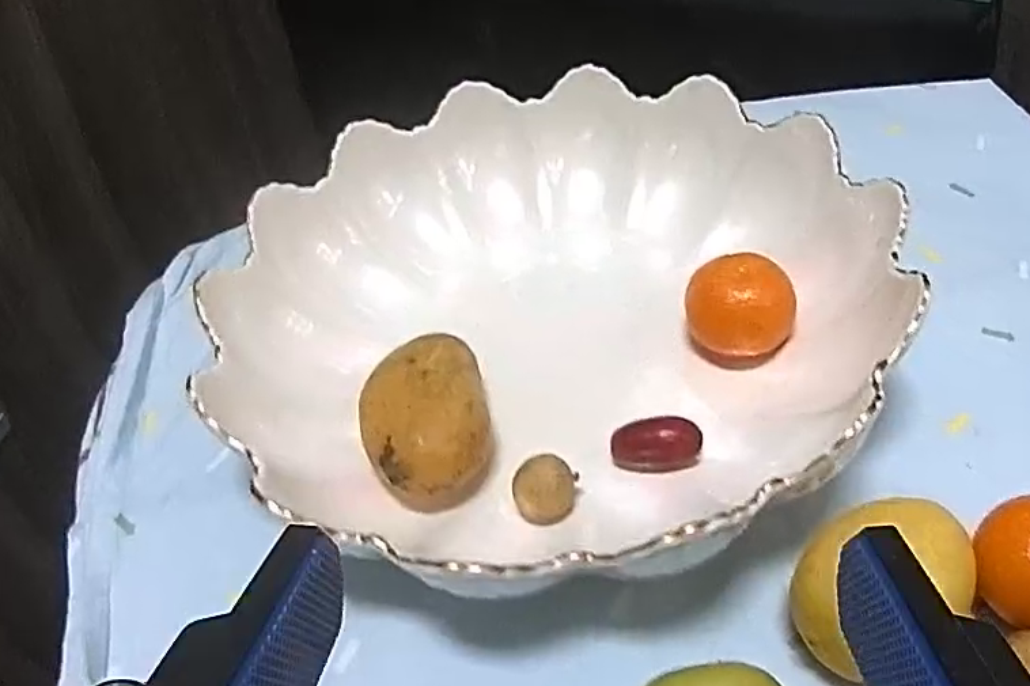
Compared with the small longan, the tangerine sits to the right in the photo.
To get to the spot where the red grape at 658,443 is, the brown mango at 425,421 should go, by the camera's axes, 80 mm right, 9 mm down and 12 mm forward.
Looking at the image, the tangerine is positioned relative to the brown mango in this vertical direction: up.
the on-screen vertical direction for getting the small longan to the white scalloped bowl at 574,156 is up
